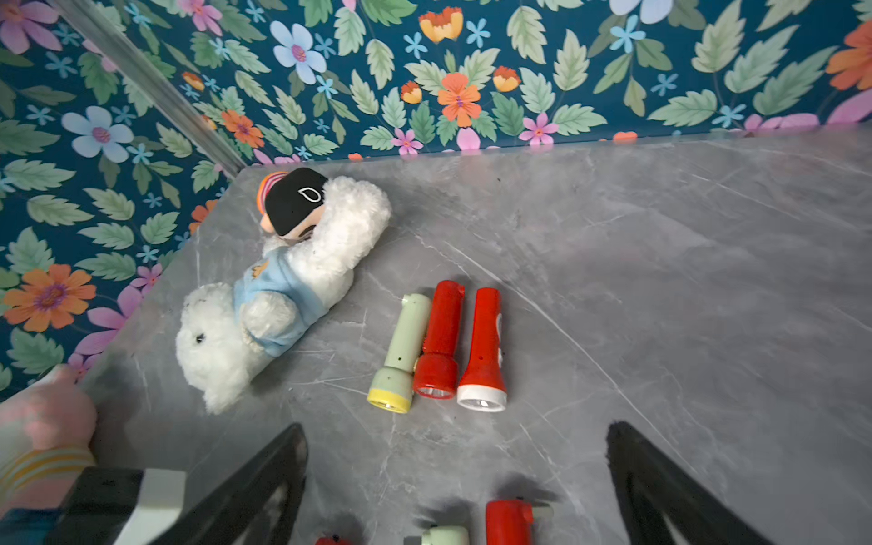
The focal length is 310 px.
Taken left-right from the claw, the small red flashlight at (510, 515) is located 4.5 cm right.
Compared with the fingertips, the pale green flashlight at (388, 396) sits off to the side by 6.3 cm left.
Aligning the fingers with the small red flashlight at (510, 515), as seen in the wrist camera, takes a vertical move of 18.1 cm down.
Ignoring sideways offset, the small red flashlight at (510, 515) is ahead of the fingertips along the approach axis by 7.0 cm.
Along the tool axis, the pale green flashlight at (388, 396) sits beyond the tool tip by 15.4 cm.
